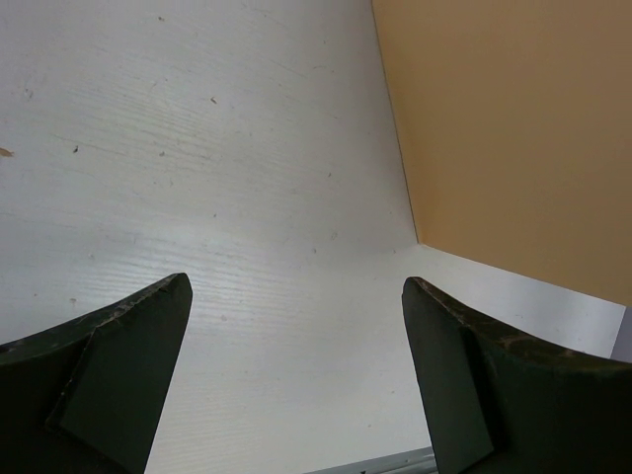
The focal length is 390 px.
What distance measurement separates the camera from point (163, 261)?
227 millimetres

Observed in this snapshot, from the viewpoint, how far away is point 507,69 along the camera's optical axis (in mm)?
208

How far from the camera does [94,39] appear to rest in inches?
7.38

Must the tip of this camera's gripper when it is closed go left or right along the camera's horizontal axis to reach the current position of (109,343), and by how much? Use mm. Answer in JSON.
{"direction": "left", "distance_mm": 42}

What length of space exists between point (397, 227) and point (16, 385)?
29.0cm

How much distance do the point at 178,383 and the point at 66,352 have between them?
18.7 centimetres

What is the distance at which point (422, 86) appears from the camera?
0.858 ft

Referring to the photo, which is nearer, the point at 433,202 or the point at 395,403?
the point at 433,202

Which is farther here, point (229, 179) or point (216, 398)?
point (216, 398)

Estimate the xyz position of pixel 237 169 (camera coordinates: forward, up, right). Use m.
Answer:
(0.240, 0.044, -0.044)

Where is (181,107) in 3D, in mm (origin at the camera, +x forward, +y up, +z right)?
(215, 74, -71)

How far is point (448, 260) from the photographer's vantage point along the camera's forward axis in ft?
1.219

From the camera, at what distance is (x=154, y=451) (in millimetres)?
248

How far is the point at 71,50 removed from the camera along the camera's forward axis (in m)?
0.184

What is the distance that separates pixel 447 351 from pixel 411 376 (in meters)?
0.301

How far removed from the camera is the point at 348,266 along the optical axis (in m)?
0.304

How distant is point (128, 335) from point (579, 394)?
0.322 ft

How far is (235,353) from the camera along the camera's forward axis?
10.47 inches

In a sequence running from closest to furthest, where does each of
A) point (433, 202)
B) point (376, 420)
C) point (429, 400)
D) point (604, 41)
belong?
point (429, 400)
point (604, 41)
point (433, 202)
point (376, 420)

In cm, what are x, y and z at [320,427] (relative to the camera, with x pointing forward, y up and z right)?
(32.4, -15.6, 1.0)

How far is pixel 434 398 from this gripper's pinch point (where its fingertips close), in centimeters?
6.4

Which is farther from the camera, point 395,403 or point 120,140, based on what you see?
point 395,403

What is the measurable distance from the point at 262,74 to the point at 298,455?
0.291 m

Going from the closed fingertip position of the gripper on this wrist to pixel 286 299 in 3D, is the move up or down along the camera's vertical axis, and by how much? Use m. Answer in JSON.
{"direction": "down", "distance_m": 0.026}

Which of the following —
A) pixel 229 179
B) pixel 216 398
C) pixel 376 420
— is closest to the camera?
pixel 229 179

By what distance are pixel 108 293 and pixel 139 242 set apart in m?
0.033

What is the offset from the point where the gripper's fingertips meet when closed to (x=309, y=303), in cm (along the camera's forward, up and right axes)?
(14.1, -3.0, 0.6)
